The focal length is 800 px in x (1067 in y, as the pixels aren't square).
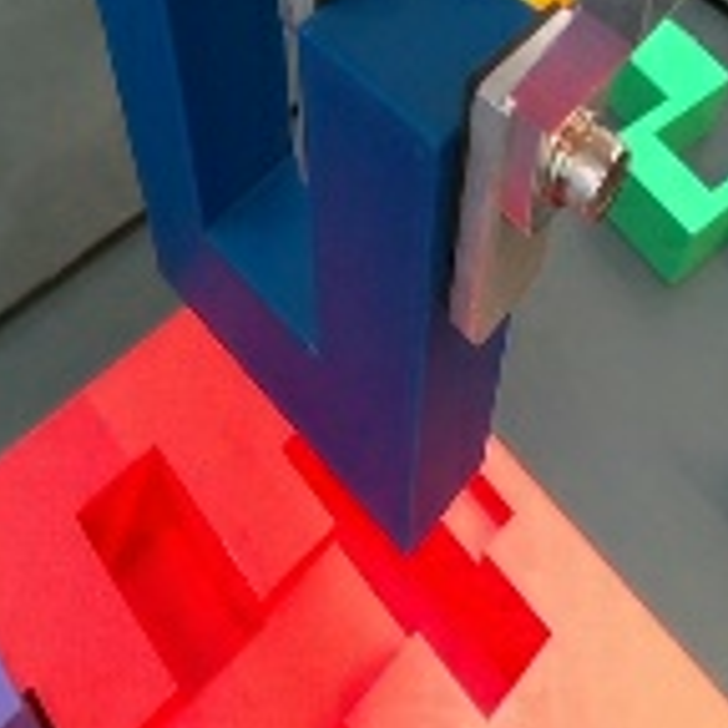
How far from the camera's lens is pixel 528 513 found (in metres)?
0.288

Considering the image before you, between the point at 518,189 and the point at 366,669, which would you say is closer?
the point at 518,189

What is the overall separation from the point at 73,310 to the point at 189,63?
0.233m

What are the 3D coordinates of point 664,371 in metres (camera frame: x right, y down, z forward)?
(0.149, 0.003, 0.391)

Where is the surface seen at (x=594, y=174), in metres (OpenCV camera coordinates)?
(0.033, -0.020, 0.113)

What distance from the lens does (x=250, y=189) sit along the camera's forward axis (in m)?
0.212

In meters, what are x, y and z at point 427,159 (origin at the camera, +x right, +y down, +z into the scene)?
(0.010, -0.024, 0.123)

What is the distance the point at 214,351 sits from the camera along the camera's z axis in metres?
0.311

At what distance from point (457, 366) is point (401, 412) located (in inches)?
0.54

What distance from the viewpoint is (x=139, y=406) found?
0.297 meters

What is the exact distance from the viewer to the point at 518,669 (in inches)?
11.70

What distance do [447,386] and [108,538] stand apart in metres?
0.178

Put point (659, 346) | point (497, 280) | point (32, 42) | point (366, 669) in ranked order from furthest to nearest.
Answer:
point (659, 346)
point (32, 42)
point (366, 669)
point (497, 280)

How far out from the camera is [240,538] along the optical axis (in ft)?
0.904

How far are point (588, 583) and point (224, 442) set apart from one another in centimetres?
13.6

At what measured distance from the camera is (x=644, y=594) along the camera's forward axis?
335 mm

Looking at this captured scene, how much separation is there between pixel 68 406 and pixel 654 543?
248mm

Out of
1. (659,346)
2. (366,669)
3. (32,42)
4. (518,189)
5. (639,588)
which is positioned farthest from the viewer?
(659,346)

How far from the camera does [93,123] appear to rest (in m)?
0.391

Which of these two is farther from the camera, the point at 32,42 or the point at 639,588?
the point at 32,42

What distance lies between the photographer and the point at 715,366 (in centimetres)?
39.5

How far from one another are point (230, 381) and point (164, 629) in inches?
2.97

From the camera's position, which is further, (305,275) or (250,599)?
(250,599)
